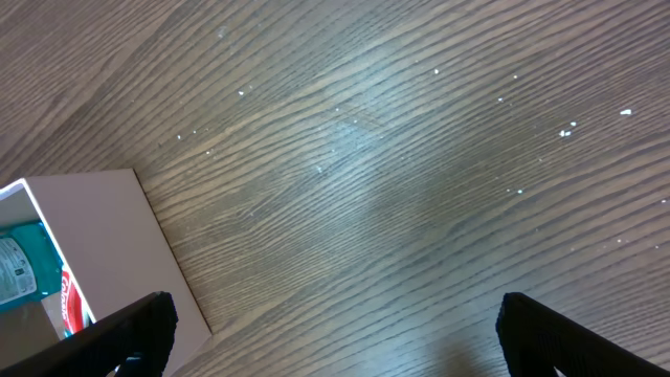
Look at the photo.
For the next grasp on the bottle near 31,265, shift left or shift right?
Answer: Left
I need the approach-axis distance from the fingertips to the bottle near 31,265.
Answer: 191mm
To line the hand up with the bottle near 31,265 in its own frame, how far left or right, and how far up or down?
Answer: Left by 292mm, then down by 133mm
